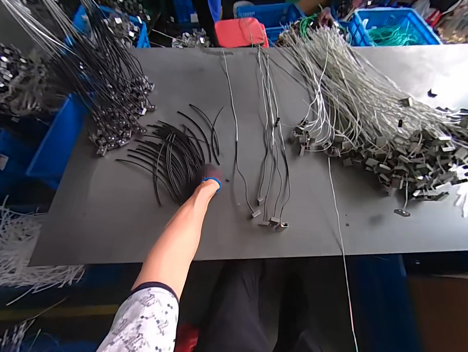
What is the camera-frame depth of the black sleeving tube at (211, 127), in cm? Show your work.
Opposite edges: (189, 104), (218, 157)
Actual span across the view: about 23.2 cm
Span in pixels = sqrt((218 - 189)^2 + (157 - 104)^2) = 60 px
Focal length: about 210 px
Distance = focal length * actual span / span in pixels = 210 * 23.2 / 60 = 81.2 cm
